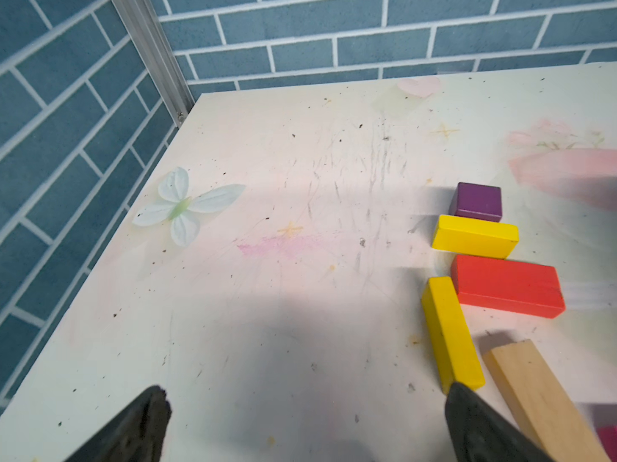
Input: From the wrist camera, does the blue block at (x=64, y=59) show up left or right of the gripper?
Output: Left.
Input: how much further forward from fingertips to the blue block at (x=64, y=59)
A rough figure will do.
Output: 30 cm.
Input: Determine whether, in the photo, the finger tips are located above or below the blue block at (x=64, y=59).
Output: Below.
